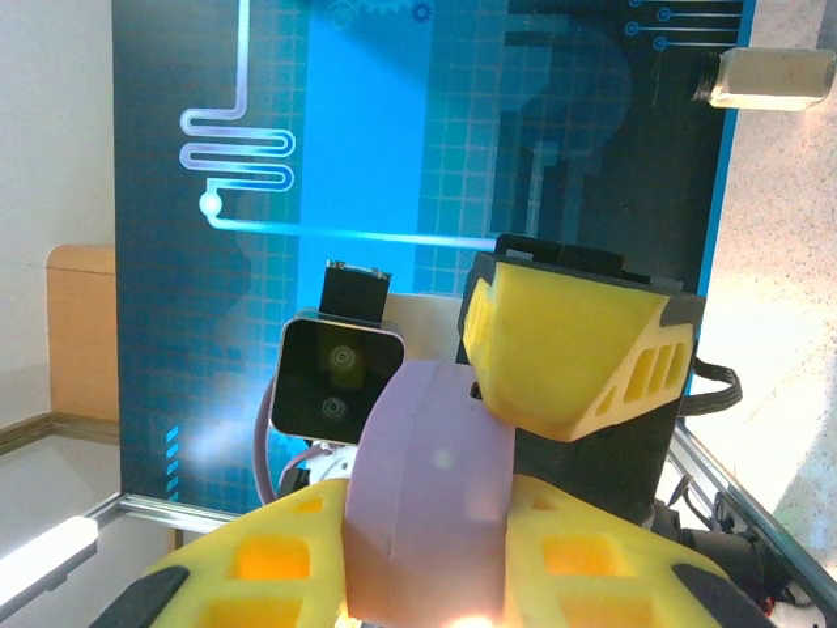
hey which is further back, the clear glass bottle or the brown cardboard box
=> brown cardboard box
